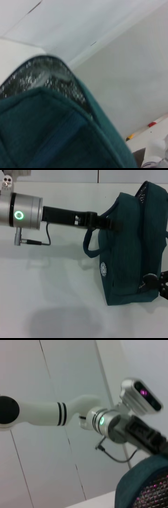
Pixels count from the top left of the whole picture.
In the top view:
Of point [106, 17] and point [156, 11], which has the smaller depth? Answer in a sentence.
From the camera's viewpoint, the closer of point [106, 17] and point [156, 11] is point [106, 17].
I need to know if point [162, 8] is closer than 0.7 meters to the camera. Yes or no?
no
I need to know if point [136, 13] is closer than 0.75 meters to the camera. Yes or no?
no
what depth is point [119, 66] at
Answer in a sentence.
In this image, the depth of point [119, 66] is roughly 1.50 meters.
Work out how far point [145, 26] is from the camera's viewpoint. Answer in a sentence.
The camera is separated from point [145, 26] by 1.41 meters.
Q: distance between point [153, 94] and point [145, 26]? Answer in a sentence.
The Euclidean distance from point [153, 94] to point [145, 26] measures 0.47 meters.
If I'm looking through this camera, how far away is point [153, 94]? Answer in a sentence.
Measured from the camera, point [153, 94] is 1.50 meters away.
